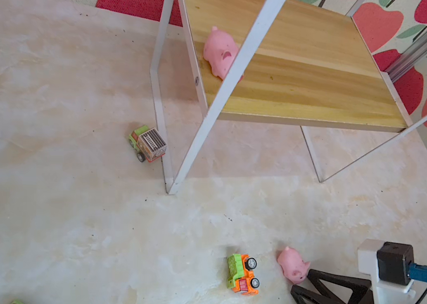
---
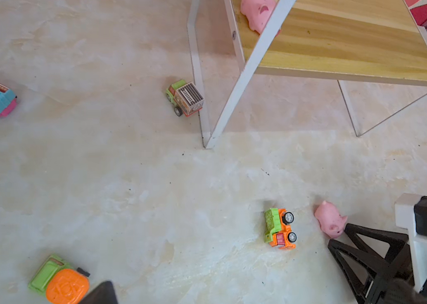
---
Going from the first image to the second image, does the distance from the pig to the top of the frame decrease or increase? decrease
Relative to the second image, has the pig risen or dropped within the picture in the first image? dropped
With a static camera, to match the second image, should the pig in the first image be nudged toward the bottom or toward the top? toward the top
